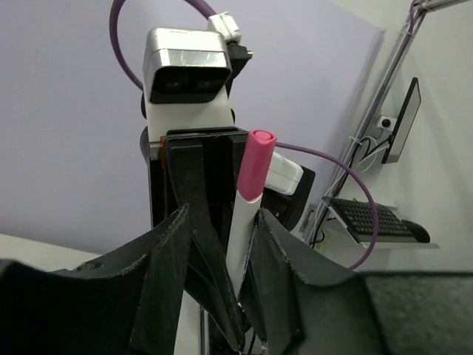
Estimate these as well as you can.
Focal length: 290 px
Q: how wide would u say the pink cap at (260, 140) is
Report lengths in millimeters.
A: about 12 mm
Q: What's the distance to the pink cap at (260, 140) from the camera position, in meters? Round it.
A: about 0.12 m
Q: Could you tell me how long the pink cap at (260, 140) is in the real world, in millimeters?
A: about 33 mm
